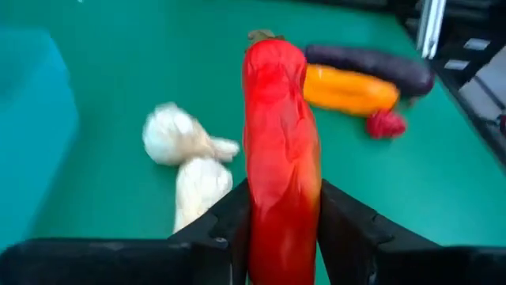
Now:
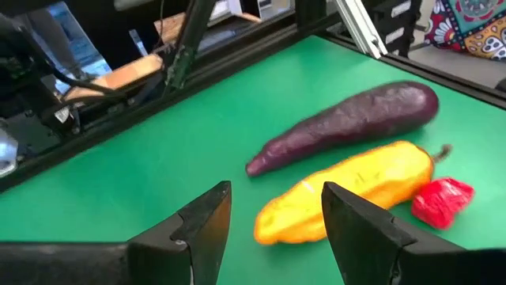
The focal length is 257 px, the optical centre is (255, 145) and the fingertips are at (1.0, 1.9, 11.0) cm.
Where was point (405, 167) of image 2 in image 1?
[380, 91]
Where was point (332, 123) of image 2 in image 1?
[359, 55]
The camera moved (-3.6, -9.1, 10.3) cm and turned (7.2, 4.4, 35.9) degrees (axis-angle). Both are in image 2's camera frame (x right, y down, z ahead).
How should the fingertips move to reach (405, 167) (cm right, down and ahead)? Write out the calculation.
Match in image 1: (380, 91)
Lens distortion: small
With the camera's turn undone = (380, 91) rotated by (-7.2, -4.4, -35.9) degrees = (312, 70)
Parallax in y = 70 - 167 = -97 px
Pixels from centre = 70 - 145 = -75 px
Depth = (focal length * move down - pixels from centre * move ahead) / parallax = (257 * (-9.1) - (-75) * 10.3) / (-97) = (-2338.7 - (-772.5)) / (-97) = -1566.2 / (-97) = 16.1 cm
Right of the camera = (x - centre x) * depth / focal length = (405 - 255) * 16.1 / 257 = 9.4 cm
Down from the camera = (y - centre y) * depth / focal length = (167 - 145) * 16.1 / 257 = 1.4 cm
From the fingertips = (right, down, depth) - fingertips = (9.4, 1.4, 16.1) - (1.0, 1.9, 11.0) = (8.4, -0.5, 5.1) cm
If I closed now, would that point be between the fingertips? no
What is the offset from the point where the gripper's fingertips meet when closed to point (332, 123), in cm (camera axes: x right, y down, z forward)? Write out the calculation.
Match in image 1: (359, 55)
Lens distortion: small
With the camera's turn undone = (359, 55) rotated by (-7.2, -4.4, -35.9) degrees = (276, 55)
Parallax in y = 55 - 123 = -68 px
Pixels from centre = 55 - 145 = -90 px
Depth = (focal length * move down - pixels from centre * move ahead) / parallax = (257 * (-9.1) - (-90) * 10.3) / (-68) = (-2338.7 - (-927)) / (-68) = -1411.7 / (-68) = 20.8 cm
Right of the camera = (x - centre x) * depth / focal length = (332 - 255) * 20.8 / 257 = 6.2 cm
Down from the camera = (y - centre y) * depth / focal length = (123 - 145) * 20.8 / 257 = -1.8 cm
From the fingertips = (right, down, depth) - fingertips = (6.2, -1.8, 20.8) - (1.0, 1.9, 11.0) = (5.2, -3.7, 9.8) cm
If I closed now, would that point be between the fingertips? no
